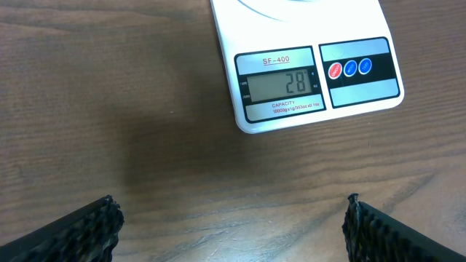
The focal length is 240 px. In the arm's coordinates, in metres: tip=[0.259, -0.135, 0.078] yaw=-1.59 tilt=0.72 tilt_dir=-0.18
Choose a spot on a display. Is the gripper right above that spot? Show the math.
Display: at (285, 84)
Spot straight below the gripper: (216, 204)
Error right in the picture ≈ 0.051 m
Error up in the picture ≈ 0.094 m
Picture right, in the arm's axes = (cos(yaw), sin(yaw)) = (cos(-1.59), sin(-1.59)) = (-0.019, -1.000)
Picture up, in the arm's axes = (-sin(yaw), cos(yaw)) = (1.000, -0.019)
Move = error right * picture right + error up * picture up = 0.051 * (-0.019, -1.000) + 0.094 * (1.000, -0.019) = (0.093, -0.053) m
Target = tip + move = (0.259, -0.135) + (0.093, -0.053) = (0.352, -0.188) m
Length of the move = sqrt(0.093^2 + (-0.053)^2) = 0.107 m
Lined up (within 0.02 m)? 0.107 >= 0.02, so no
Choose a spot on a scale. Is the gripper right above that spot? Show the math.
Scale: at (313, 68)
Spot straight below the gripper: (216, 204)
Error right in the picture ≈ 0.075 m
Error up in the picture ≈ 0.108 m
Picture right, in the arm's axes = (cos(yaw), sin(yaw)) = (cos(-1.59), sin(-1.59)) = (-0.019, -1.000)
Picture up, in the arm's axes = (-sin(yaw), cos(yaw)) = (1.000, -0.019)
Move = error right * picture right + error up * picture up = 0.075 * (-0.019, -1.000) + 0.108 * (1.000, -0.019) = (0.107, -0.077) m
Target = tip + move = (0.259, -0.135) + (0.107, -0.077) = (0.366, -0.212) m
Length of the move = sqrt(0.107^2 + (-0.077)^2) = 0.132 m
Lined up (within 0.02 m)? 0.132 >= 0.02, so no
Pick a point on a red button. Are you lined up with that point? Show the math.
Red button: at (336, 69)
Spot straight below the gripper: (216, 204)
Error right in the picture ≈ 0.095 m
Error up in the picture ≈ 0.110 m
Picture right, in the arm's axes = (cos(yaw), sin(yaw)) = (cos(-1.59), sin(-1.59)) = (-0.019, -1.000)
Picture up, in the arm's axes = (-sin(yaw), cos(yaw)) = (1.000, -0.019)
Move = error right * picture right + error up * picture up = 0.095 * (-0.019, -1.000) + 0.110 * (1.000, -0.019) = (0.108, -0.097) m
Target = tip + move = (0.259, -0.135) + (0.108, -0.097) = (0.367, -0.232) m
Length of the move = sqrt(0.108^2 + (-0.097)^2) = 0.145 m
Lined up (within 0.02 m)? 0.145 >= 0.02, so no
